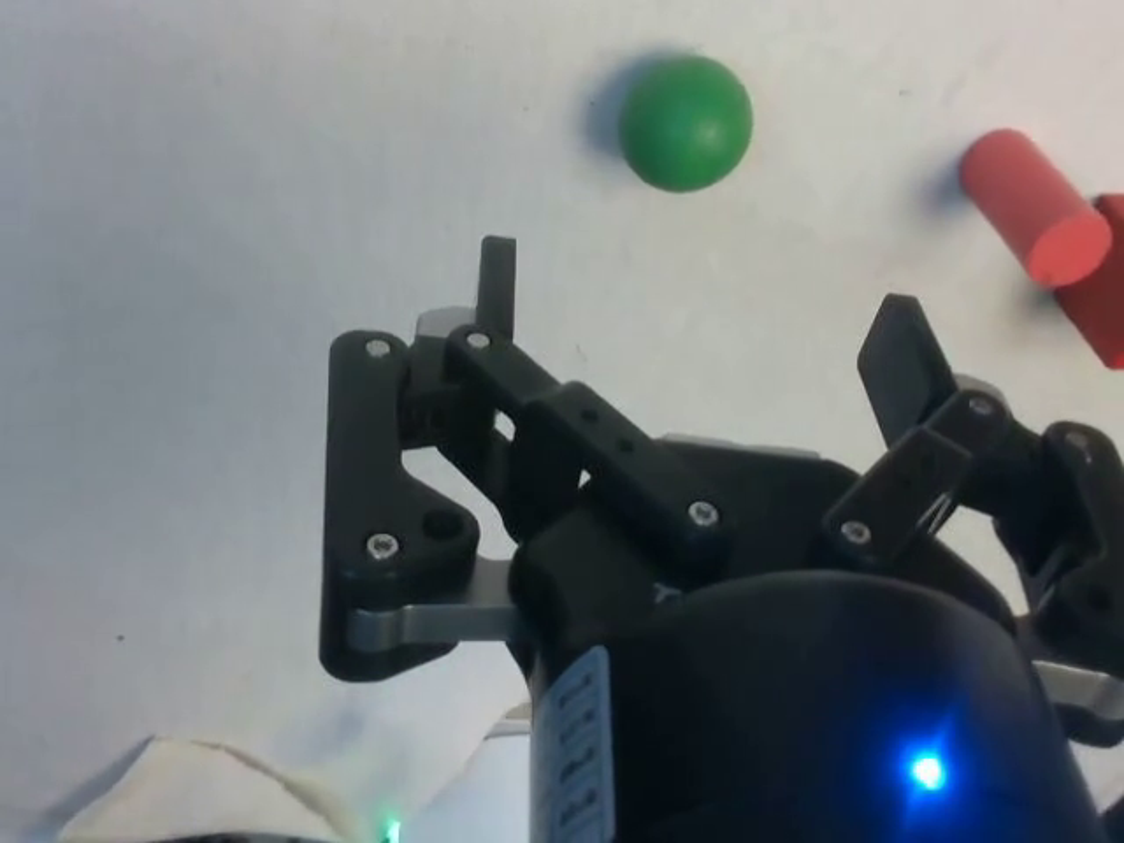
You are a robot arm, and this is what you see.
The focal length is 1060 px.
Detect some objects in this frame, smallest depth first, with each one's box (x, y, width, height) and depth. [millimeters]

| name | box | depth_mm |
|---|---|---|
| green ball | [618, 56, 135, 135] | 340 |
| red cylinder | [959, 128, 153, 160] | 358 |

